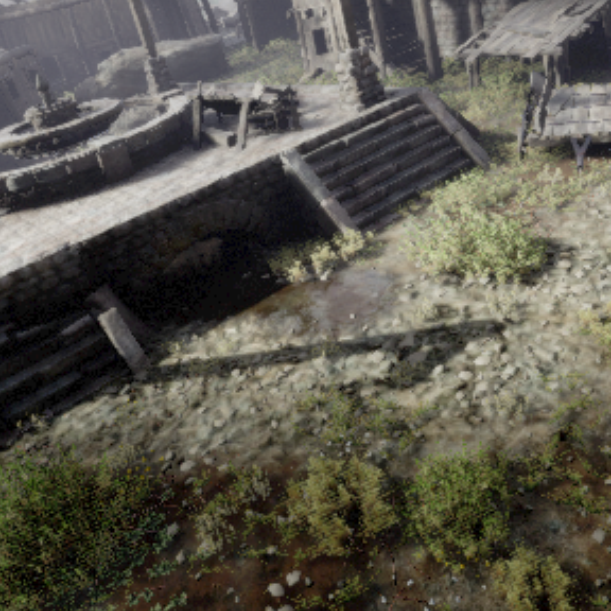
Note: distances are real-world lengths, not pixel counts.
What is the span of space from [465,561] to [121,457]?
4154 mm

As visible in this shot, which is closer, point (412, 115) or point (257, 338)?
point (257, 338)

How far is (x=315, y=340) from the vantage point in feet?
31.5

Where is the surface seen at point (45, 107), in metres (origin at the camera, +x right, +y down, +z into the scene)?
(-5.83, -4.52, 14.93)

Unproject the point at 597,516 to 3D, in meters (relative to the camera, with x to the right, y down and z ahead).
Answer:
(2.55, 1.79, 6.14)

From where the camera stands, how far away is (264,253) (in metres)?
12.6

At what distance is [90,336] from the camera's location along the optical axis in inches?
405

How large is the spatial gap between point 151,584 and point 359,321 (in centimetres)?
441

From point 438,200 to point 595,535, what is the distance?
7297 mm

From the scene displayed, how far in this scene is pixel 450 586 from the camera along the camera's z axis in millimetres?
6093

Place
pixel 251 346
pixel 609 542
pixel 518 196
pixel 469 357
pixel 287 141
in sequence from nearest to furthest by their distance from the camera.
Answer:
pixel 609 542 < pixel 469 357 < pixel 251 346 < pixel 518 196 < pixel 287 141

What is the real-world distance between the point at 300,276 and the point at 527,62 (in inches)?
520

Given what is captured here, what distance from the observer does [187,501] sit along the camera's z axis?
296 inches

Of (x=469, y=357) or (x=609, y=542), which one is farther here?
(x=469, y=357)

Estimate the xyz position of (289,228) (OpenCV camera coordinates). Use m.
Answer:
(-0.30, -1.55, 12.91)

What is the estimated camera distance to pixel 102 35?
39.0 meters

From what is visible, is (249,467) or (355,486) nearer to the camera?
(355,486)

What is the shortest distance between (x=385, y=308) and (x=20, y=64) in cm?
2851

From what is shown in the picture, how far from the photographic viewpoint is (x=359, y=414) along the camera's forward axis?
798 cm

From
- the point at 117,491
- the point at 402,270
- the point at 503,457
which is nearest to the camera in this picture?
the point at 503,457

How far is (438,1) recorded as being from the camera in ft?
72.5

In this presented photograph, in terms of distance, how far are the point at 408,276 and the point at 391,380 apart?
257 cm

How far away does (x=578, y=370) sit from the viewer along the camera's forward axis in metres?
7.73
